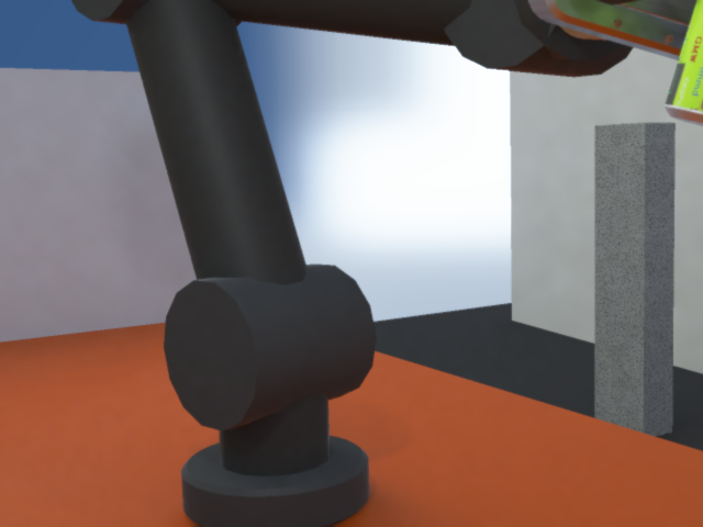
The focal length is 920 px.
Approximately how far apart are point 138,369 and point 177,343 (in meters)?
0.541

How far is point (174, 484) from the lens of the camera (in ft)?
2.499

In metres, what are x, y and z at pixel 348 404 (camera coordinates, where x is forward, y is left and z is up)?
(0.989, 0.003, -0.151)

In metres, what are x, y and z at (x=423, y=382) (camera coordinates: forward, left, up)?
(1.074, -0.084, -0.139)

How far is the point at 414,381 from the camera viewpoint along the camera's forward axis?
1.081 meters

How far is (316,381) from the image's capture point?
66.8 cm

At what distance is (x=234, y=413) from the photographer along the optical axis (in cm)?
64.3

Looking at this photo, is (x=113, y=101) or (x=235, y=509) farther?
(x=113, y=101)

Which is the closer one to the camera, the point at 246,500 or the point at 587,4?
the point at 587,4

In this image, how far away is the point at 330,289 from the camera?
69.0cm

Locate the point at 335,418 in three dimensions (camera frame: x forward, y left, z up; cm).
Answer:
(93.6, 1.6, -15.8)

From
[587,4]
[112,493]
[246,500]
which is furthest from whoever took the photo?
[112,493]

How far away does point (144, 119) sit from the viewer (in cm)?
150.4

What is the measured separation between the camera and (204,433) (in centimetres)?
90.4

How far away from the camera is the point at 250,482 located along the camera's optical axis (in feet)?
2.156

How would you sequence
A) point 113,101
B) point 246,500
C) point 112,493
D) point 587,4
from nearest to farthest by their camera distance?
point 587,4, point 246,500, point 112,493, point 113,101

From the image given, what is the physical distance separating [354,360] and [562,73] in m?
0.268

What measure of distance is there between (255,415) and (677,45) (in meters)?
0.366

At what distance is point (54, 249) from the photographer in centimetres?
145.1

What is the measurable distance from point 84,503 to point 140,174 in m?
0.858

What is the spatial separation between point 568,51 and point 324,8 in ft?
0.613

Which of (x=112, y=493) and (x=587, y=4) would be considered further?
(x=112, y=493)

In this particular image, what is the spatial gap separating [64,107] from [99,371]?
1.536 feet
